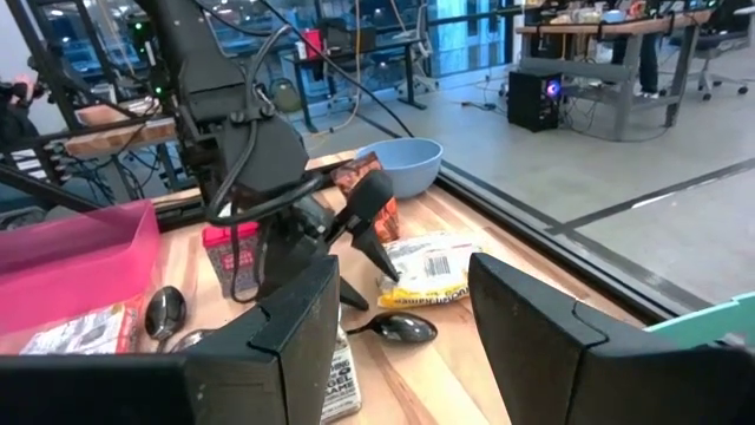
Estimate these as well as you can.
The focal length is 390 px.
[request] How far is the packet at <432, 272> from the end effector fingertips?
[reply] about 32.2 cm
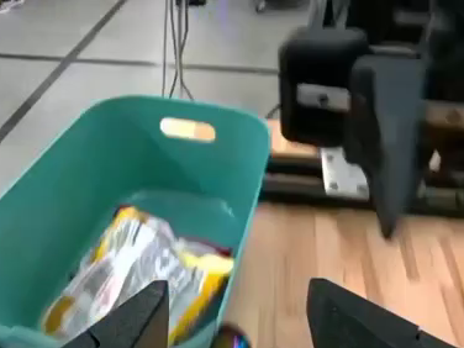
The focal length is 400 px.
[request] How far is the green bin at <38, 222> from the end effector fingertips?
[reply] about 27.6 cm
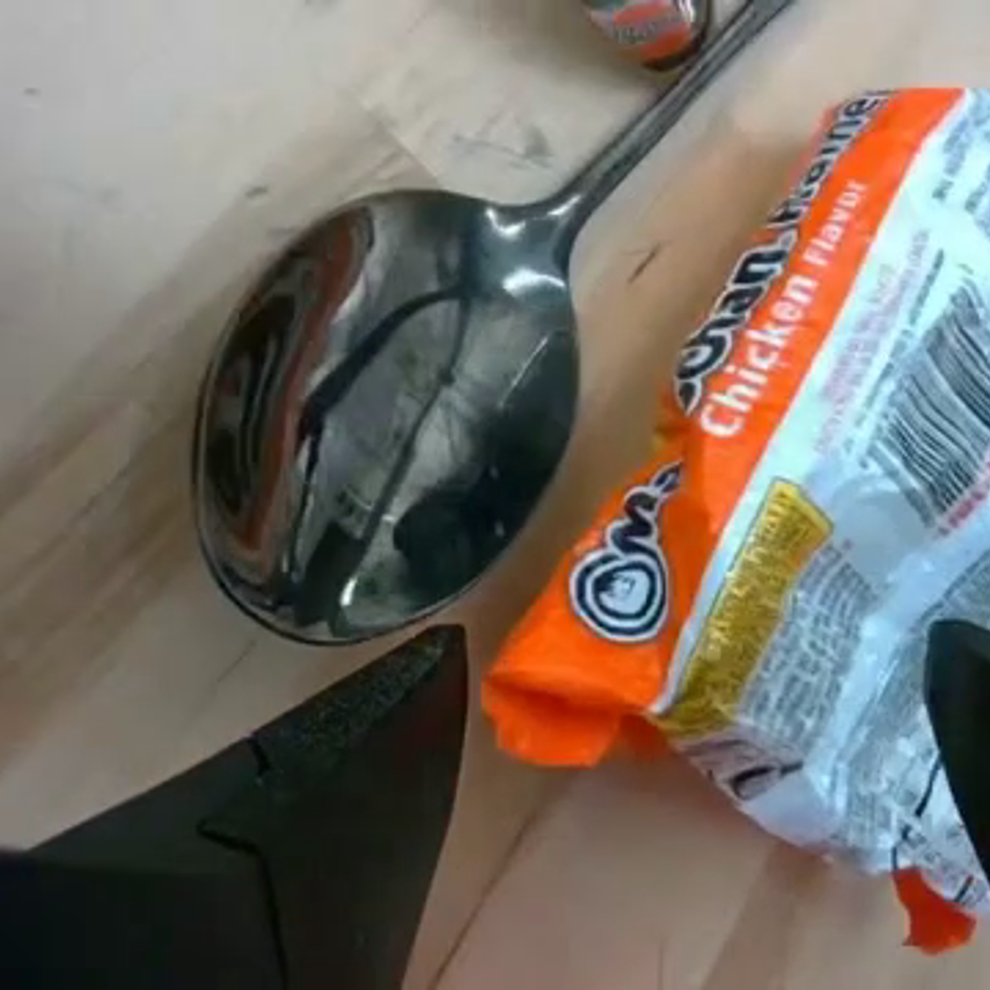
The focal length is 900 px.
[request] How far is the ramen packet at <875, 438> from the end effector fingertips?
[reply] about 3.6 cm
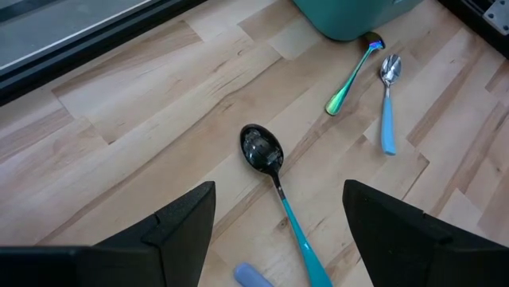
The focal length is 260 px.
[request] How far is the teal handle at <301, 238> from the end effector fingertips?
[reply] about 17.0 cm
